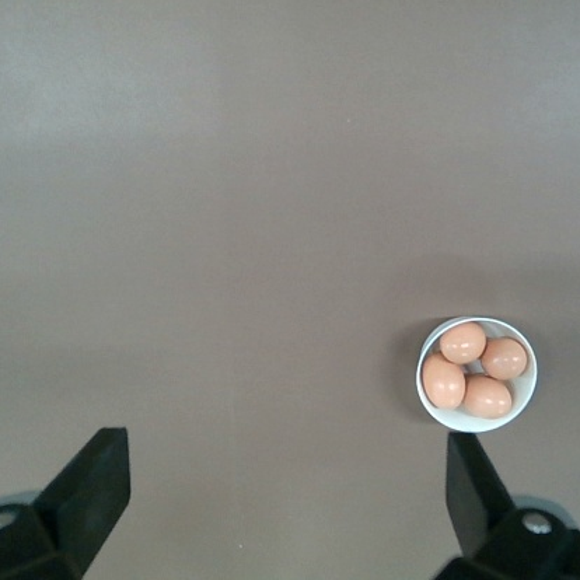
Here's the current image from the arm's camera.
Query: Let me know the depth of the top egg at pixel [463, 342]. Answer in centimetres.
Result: I'd estimate 51.9 cm.
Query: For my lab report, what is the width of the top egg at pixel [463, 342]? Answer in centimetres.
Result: Roughly 4.4 cm.
